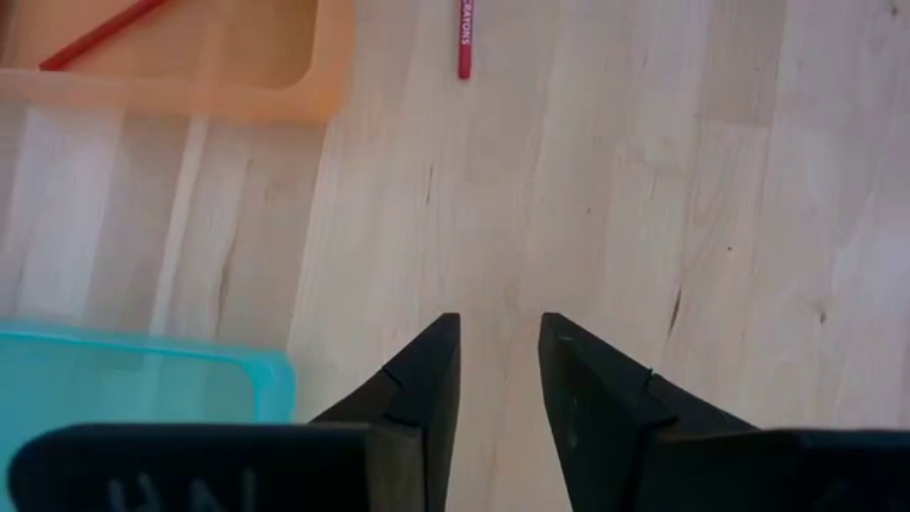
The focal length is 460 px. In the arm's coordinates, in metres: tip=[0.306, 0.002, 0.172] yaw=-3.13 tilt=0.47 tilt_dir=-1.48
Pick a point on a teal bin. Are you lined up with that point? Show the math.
Teal bin: pixel (80, 376)
Where the gripper would land: (489, 327)
Offset right in the picture ≈ -0.269 m
Offset up in the picture ≈ -0.033 m
Picture right, in the arm's axes = (cos(yaw), sin(yaw)) = (cos(-3.13), sin(-3.13)) = (-1.000, -0.012)
Picture up, in the arm's axes = (-sin(yaw), cos(yaw)) = (0.012, -1.000)
Move = offset right × picture right + offset up × picture up = -0.269 × (-1.000, -0.012) + (-0.033) × (0.012, -1.000) = (0.269, 0.036) m
Goal = tip + move = (0.306, 0.002) + (0.269, 0.036) = (0.575, 0.038) m
Length of the move = √(0.269² + 0.036²) = 0.271 m
Lined up (within 0.02 m)? 0.271 ≥ 0.02, so no
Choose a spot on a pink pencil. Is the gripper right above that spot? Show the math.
Pink pencil: pixel (465, 27)
Where the gripper would land: (489, 327)
Offset right in the picture ≈ -0.013 m
Offset up in the picture ≈ 0.194 m
Picture right, in the arm's axes = (cos(yaw), sin(yaw)) = (cos(-3.13), sin(-3.13)) = (-1.000, -0.012)
Picture up, in the arm's axes = (-sin(yaw), cos(yaw)) = (0.012, -1.000)
Move = offset right × picture right + offset up × picture up = -0.013 × (-1.000, -0.012) + 0.194 × (0.012, -1.000) = (0.015, -0.194) m
Goal = tip + move = (0.306, 0.002) + (0.015, -0.194) = (0.321, -0.192) m
Length of the move = √(0.015² + (-0.194)²) = 0.195 m
Lined up (within 0.02 m)? 0.195 ≥ 0.02, so no
